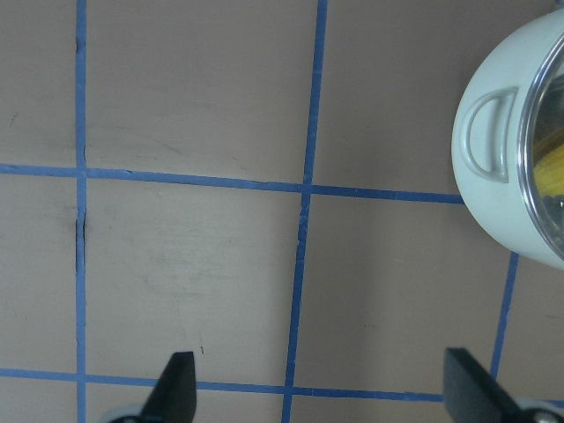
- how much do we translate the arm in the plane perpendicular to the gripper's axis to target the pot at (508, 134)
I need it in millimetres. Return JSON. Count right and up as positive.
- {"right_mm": 157, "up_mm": 101}
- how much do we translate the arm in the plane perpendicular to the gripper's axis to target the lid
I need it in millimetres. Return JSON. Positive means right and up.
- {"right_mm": 230, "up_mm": 86}
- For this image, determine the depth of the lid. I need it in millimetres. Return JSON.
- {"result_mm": 371}
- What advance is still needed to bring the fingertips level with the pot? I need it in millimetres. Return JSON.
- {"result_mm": 159}
